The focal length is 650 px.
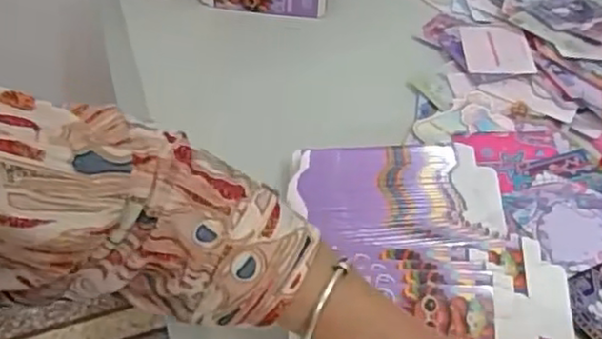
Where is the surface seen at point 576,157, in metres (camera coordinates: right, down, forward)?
(0.234, -0.010, 0.548)

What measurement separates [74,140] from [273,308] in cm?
13.2

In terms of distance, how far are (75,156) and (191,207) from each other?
0.064 meters

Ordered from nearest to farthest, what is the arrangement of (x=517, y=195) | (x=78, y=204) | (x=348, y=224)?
(x=78, y=204), (x=348, y=224), (x=517, y=195)

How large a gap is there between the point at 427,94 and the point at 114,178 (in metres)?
0.360

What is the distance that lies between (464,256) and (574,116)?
0.231 m

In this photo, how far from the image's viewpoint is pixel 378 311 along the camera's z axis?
34.0cm

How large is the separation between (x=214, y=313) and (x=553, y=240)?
0.274 meters

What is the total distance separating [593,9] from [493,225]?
363 mm

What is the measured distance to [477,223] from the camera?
449 millimetres

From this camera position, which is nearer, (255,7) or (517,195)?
(517,195)

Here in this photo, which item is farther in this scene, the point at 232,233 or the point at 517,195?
the point at 517,195

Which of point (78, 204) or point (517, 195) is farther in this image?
point (517, 195)

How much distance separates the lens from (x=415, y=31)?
0.679m

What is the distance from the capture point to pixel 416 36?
673mm

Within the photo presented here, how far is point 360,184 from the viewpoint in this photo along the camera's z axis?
1.525 ft

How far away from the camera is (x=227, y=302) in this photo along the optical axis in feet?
1.157

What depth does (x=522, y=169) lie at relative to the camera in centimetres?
54.2

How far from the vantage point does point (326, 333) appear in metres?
0.342

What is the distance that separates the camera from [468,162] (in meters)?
0.504

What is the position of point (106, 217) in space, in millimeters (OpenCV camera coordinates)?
(-92, 23, 309)

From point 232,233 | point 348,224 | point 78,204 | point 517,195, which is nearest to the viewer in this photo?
point 78,204

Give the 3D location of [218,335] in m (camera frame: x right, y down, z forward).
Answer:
(-0.055, 0.110, 0.435)
